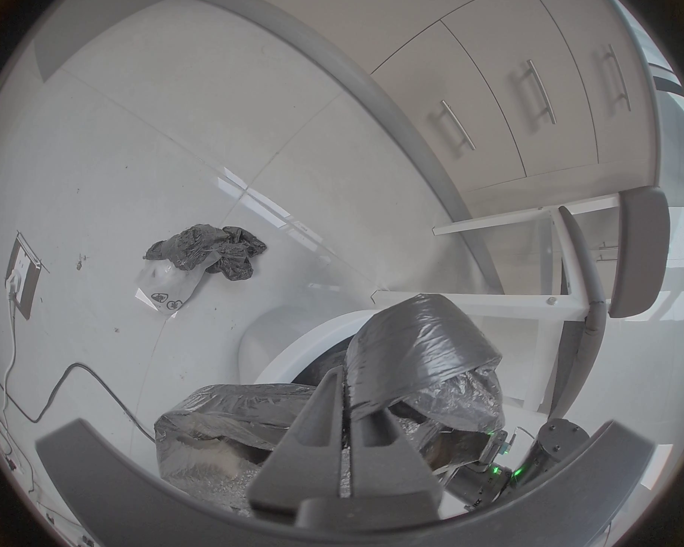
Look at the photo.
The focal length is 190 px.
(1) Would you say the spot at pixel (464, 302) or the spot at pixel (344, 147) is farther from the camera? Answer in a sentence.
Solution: Out of the spot at pixel (464, 302) and the spot at pixel (344, 147), the one further from the camera is the spot at pixel (344, 147).
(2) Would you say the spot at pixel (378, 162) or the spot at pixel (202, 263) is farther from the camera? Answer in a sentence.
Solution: Out of the spot at pixel (378, 162) and the spot at pixel (202, 263), the one further from the camera is the spot at pixel (378, 162).
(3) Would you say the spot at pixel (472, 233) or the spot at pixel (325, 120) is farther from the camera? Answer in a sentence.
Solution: Out of the spot at pixel (472, 233) and the spot at pixel (325, 120), the one further from the camera is the spot at pixel (472, 233).
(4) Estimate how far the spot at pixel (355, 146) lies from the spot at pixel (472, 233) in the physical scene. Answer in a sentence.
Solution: The real-world distance between the spot at pixel (472, 233) and the spot at pixel (355, 146) is approximately 0.606 m.
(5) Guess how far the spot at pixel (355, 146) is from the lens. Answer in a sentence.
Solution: The distance from the camera to the spot at pixel (355, 146) is 0.454 m.
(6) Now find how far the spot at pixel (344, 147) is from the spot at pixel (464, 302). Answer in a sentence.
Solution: A string stretched from the spot at pixel (464, 302) to the spot at pixel (344, 147) would measure 0.442 m.
